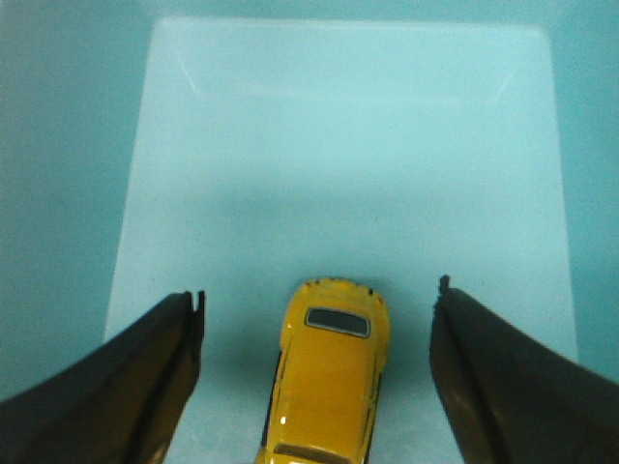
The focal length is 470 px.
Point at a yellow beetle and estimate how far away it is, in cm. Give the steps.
Pixel: (336, 331)
Edge pixels: (278, 367), (378, 386)
Apparent span = sqrt((378 - 278)^2 + (386 - 367)^2) = 102 px
Real span: about 3.9 cm
Depth = focal length * real span / apparent span = 470 * 3.9 / 102 = 18.0 cm
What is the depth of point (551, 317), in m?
0.222
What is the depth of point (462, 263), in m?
0.230
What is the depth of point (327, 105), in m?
0.256
